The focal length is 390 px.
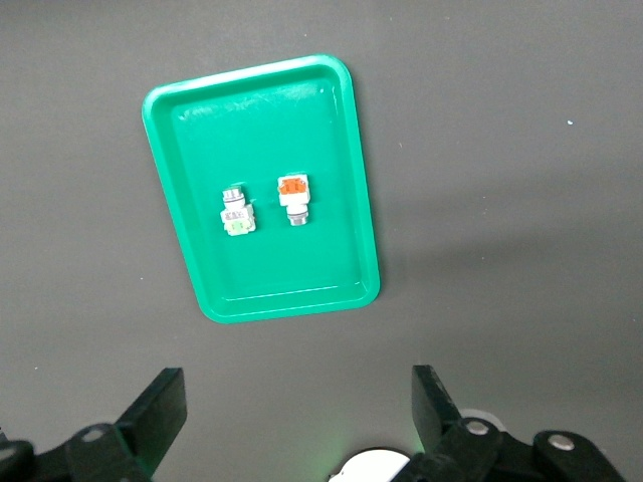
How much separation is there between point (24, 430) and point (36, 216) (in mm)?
429

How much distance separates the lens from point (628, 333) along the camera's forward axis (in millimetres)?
566

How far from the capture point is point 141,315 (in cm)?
61.3

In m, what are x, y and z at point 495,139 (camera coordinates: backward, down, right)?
(-0.489, -0.134, 0.216)

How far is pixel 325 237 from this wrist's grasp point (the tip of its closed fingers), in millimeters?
390

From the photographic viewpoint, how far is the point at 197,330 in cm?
61.5

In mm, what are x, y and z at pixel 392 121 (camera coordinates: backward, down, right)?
(-491, -157, 86)

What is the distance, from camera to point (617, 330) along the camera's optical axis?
566 millimetres

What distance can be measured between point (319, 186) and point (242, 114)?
0.444 feet

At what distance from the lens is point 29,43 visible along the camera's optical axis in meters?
0.490

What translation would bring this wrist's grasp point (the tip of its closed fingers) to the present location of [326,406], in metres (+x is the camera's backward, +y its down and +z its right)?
(-0.483, 0.206, 0.013)

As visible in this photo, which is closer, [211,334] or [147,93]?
[147,93]

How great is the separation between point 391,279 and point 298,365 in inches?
8.14

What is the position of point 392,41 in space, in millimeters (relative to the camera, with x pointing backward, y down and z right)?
(-461, -243, 81)

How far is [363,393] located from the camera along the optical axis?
24.95 inches

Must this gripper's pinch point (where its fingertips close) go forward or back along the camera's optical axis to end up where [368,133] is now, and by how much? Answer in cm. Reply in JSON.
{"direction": "forward", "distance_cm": 33.3}

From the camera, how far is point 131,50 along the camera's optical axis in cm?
48.4

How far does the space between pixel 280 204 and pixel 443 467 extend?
1.547ft

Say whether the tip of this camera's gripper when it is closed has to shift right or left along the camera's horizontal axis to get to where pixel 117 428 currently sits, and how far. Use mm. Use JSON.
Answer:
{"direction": "left", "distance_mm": 50}

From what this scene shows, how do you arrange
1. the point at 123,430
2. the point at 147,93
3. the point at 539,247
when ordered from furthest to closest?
1. the point at 539,247
2. the point at 147,93
3. the point at 123,430

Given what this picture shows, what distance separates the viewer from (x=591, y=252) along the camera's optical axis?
53.0 cm

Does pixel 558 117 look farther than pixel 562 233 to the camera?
No

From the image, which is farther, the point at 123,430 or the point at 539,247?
the point at 539,247

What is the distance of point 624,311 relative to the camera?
0.555 m

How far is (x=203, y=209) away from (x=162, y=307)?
180 mm

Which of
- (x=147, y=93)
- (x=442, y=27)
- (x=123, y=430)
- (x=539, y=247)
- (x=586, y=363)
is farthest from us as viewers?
(x=586, y=363)

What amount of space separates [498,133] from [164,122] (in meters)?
0.426
